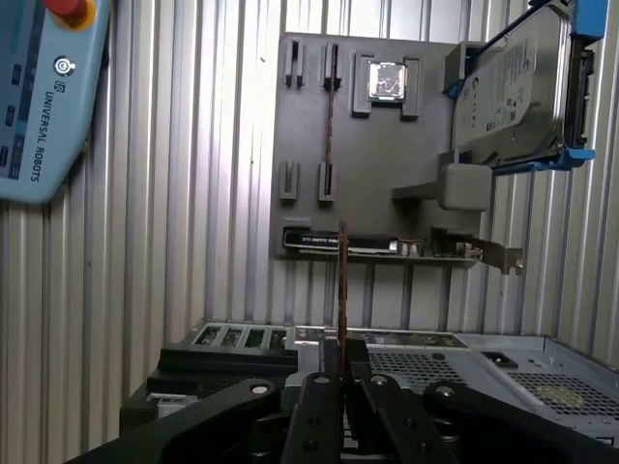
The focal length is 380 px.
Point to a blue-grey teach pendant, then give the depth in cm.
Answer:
(44, 97), 32.7 cm

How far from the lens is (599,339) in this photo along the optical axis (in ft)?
1.288

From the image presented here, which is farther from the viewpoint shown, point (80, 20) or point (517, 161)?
point (80, 20)

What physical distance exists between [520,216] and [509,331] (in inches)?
4.66

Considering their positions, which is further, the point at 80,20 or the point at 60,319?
the point at 60,319

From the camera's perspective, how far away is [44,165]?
0.330m

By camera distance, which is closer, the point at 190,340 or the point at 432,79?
the point at 190,340

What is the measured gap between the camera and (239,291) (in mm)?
376

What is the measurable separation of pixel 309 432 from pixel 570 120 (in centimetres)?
23.8

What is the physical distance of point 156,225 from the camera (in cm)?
36.8

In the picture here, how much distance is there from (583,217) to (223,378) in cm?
38.0

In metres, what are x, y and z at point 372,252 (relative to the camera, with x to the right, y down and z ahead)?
(0.049, 0.013, 0.299)

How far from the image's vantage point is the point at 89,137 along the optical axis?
0.362m

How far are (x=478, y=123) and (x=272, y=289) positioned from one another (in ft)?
0.781

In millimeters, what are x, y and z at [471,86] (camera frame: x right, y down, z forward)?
(140, -130, 330)

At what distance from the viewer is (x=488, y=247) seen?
11.26 inches

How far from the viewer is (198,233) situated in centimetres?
37.1

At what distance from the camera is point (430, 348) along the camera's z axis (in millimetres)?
330

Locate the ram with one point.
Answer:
[343,284]
